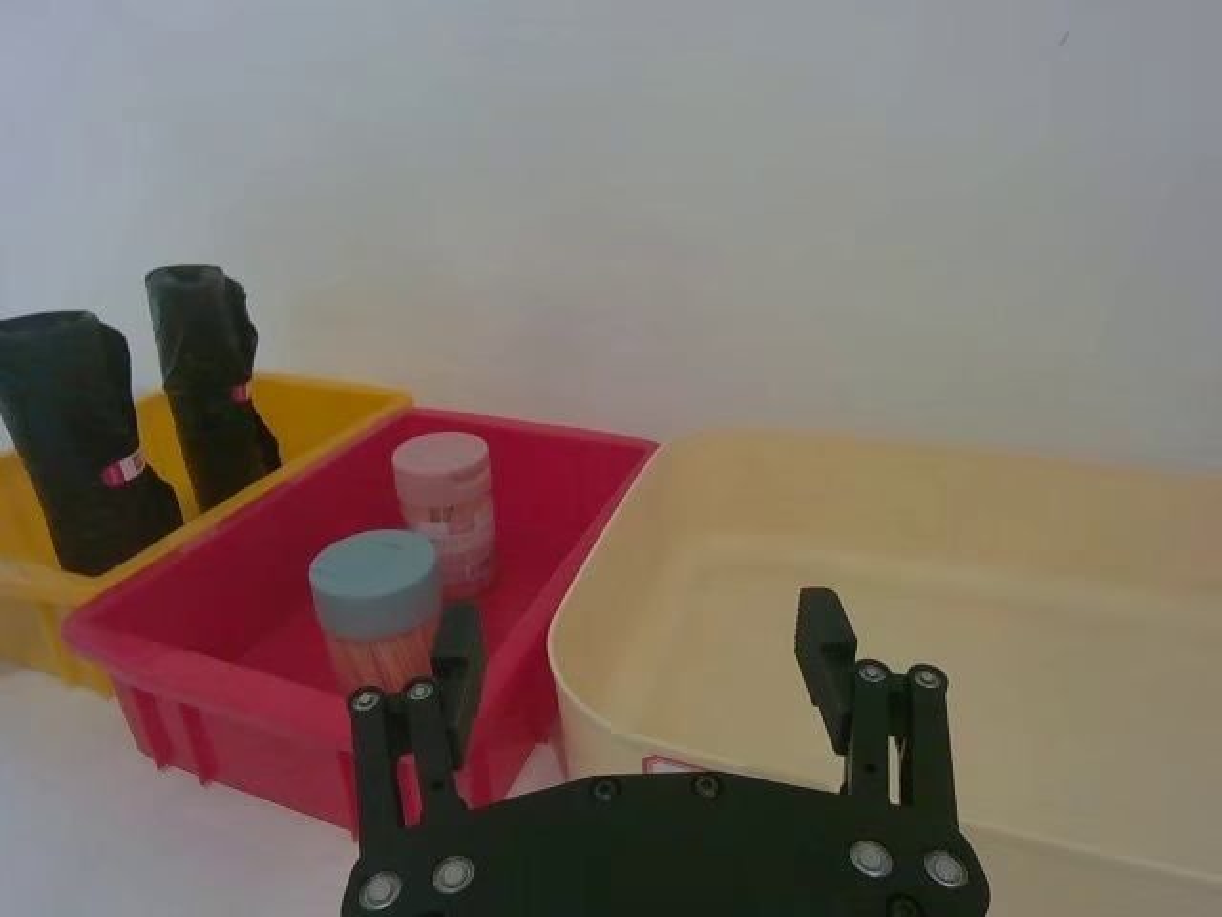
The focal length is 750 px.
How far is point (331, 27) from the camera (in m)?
0.494
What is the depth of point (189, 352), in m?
0.422
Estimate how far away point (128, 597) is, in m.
0.305
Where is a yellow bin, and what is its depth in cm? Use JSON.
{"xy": [312, 415], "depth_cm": 52.4}
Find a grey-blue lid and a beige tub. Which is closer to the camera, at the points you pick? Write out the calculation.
Grey-blue lid: at (375, 581), depth ≈ 28.7 cm
Beige tub: at (1058, 583), depth ≈ 41.1 cm
Depths: 28.7 < 41.1
Answer: grey-blue lid
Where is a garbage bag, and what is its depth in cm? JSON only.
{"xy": [65, 363], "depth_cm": 32.5}
